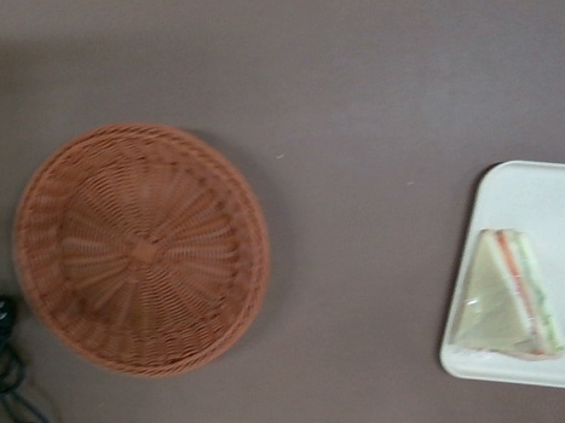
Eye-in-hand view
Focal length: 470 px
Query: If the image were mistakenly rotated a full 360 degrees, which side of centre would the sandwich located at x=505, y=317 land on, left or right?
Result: Right.
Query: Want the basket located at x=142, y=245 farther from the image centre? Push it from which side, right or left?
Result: Right.
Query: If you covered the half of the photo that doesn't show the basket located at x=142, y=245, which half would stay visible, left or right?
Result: Left.
